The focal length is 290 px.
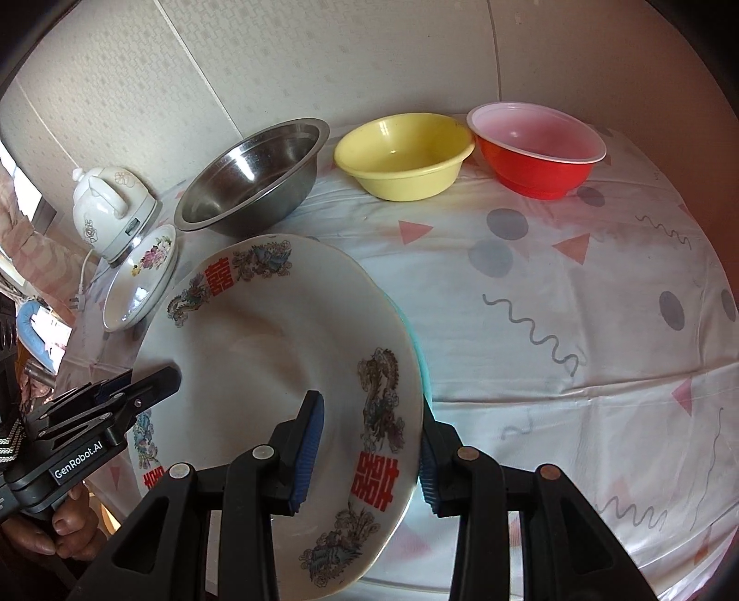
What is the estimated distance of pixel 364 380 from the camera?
0.390ft

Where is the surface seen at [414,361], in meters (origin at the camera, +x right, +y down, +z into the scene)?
(0.018, 0.014, 0.099)

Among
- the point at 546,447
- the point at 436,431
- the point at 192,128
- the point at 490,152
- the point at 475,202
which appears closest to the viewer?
the point at 436,431

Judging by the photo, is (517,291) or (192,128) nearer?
(517,291)

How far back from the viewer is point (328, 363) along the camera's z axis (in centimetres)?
13.9

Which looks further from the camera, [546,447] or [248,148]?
[248,148]

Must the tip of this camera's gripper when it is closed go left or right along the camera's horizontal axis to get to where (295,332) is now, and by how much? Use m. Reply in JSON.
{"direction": "left", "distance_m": 0.039}

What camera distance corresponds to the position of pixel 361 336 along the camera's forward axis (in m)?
0.12

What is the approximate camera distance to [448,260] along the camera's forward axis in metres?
0.18

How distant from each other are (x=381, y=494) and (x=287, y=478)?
38 millimetres

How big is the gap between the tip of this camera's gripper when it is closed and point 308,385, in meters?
0.04

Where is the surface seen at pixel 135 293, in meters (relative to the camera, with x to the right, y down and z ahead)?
(-0.297, -0.039, 0.282)

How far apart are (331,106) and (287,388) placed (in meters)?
0.38

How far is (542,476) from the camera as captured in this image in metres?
0.06

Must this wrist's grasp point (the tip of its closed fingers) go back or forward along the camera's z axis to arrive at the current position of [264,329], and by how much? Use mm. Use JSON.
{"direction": "forward", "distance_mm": 36}

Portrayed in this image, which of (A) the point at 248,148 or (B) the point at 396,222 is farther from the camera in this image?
(A) the point at 248,148

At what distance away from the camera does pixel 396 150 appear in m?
0.23

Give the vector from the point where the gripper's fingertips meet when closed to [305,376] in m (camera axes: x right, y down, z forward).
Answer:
(-0.032, -0.008, 0.019)

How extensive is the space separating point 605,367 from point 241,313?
0.22 metres

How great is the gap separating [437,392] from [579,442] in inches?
3.38

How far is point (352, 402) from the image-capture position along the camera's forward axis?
0.406 ft

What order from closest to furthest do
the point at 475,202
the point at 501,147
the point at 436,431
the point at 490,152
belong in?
the point at 436,431
the point at 501,147
the point at 490,152
the point at 475,202

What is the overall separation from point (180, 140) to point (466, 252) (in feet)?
1.60

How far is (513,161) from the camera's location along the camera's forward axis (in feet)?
0.50

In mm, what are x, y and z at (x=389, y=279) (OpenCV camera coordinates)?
(16, -28, 181)

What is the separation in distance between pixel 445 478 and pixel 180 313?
7.33 inches

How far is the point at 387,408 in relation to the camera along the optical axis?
0.10m
